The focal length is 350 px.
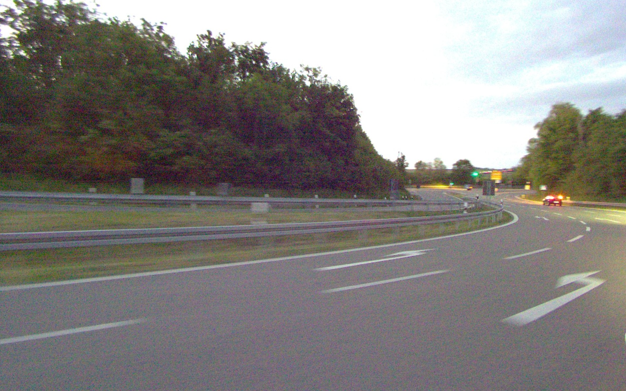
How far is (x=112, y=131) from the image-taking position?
23693 millimetres

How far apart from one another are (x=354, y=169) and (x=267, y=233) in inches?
1135

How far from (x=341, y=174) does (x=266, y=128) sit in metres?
9.20

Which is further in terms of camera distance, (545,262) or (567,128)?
(567,128)

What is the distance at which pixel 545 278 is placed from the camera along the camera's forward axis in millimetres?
6967

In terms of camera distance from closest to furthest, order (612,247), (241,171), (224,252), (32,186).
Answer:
(224,252) < (612,247) < (32,186) < (241,171)

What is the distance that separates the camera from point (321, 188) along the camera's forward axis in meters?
33.5

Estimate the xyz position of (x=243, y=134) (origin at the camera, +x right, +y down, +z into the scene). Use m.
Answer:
(-6.48, -5.46, 32.37)

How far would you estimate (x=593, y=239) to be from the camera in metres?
13.8

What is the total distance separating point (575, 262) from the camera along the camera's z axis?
8.75 metres

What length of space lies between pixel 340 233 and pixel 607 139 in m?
57.5

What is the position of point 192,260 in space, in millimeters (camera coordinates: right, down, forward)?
(-2930, 1512, 8398)

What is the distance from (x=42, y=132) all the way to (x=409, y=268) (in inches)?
1051

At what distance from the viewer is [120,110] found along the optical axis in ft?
87.4

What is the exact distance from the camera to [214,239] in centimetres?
844

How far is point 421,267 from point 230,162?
2113 cm

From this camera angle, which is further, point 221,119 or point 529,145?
point 529,145

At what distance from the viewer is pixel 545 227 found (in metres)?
19.5

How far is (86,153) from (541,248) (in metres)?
26.4

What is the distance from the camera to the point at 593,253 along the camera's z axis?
1022 centimetres

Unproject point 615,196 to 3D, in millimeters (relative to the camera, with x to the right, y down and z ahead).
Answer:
(41418, 70, 48838)

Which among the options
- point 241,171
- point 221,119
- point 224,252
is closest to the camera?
point 224,252

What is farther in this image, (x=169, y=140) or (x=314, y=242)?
(x=169, y=140)
